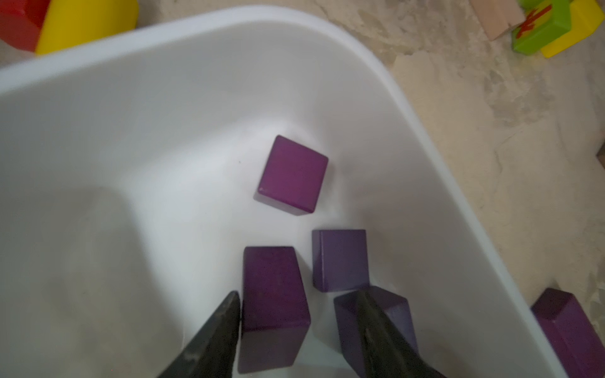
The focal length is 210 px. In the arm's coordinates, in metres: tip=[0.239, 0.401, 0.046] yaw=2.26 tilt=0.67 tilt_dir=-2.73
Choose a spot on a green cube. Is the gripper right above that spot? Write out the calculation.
Green cube: pixel (547, 24)
Where the gripper would land: (298, 306)
Gap right in the image ≈ 0.203 m
Gap up in the image ≈ 0.185 m
Image right, in the arm's axes = (cos(yaw), sin(yaw)) = (cos(2.26), sin(2.26)) = (-0.636, 0.772)
Image up, in the arm's axes = (-sin(yaw), cos(yaw)) = (-0.772, -0.636)
Move = gap right · image right + gap up · image up = 0.203 · (-0.636, 0.772) + 0.185 · (-0.772, -0.636) = (-0.272, 0.039) m
Goal = tip + move = (0.239, 0.401) + (-0.272, 0.039) = (-0.033, 0.440) m
Distance to move = √((-0.272)² + 0.039²) = 0.275 m
Lined up (within 0.02 m)? 0.275 ≥ 0.02, so no
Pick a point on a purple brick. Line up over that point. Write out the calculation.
Purple brick: pixel (276, 317)
Where the gripper would land: (298, 306)
Gap right in the image ≈ -0.010 m
Gap up in the image ≈ -0.003 m
Image right, in the arm's axes = (cos(yaw), sin(yaw)) = (cos(2.26), sin(2.26)) = (-0.636, 0.772)
Image up, in the arm's axes = (-sin(yaw), cos(yaw)) = (-0.772, -0.636)
Move = gap right · image right + gap up · image up = -0.010 · (-0.636, 0.772) + (-0.003) · (-0.772, -0.636) = (0.009, -0.006) m
Goal = tip + move = (0.239, 0.401) + (0.009, -0.006) = (0.248, 0.395) m
Distance to move = √(0.009² + (-0.006)²) = 0.011 m
Lined up already (within 0.02 m)? 0.011 < 0.02, so yes
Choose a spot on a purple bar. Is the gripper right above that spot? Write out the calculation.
Purple bar: pixel (288, 189)
Where the gripper would land: (298, 306)
Gap right in the image ≈ -0.005 m
Gap up in the image ≈ 0.051 m
Image right, in the arm's axes = (cos(yaw), sin(yaw)) = (cos(2.26), sin(2.26)) = (-0.636, 0.772)
Image up, in the arm's axes = (-sin(yaw), cos(yaw)) = (-0.772, -0.636)
Move = gap right · image right + gap up · image up = -0.005 · (-0.636, 0.772) + 0.051 · (-0.772, -0.636) = (-0.036, -0.036) m
Goal = tip + move = (0.239, 0.401) + (-0.036, -0.036) = (0.203, 0.365) m
Distance to move = √((-0.036)² + (-0.036)²) = 0.051 m
Lined up (within 0.02 m)? 0.051 ≥ 0.02, so no
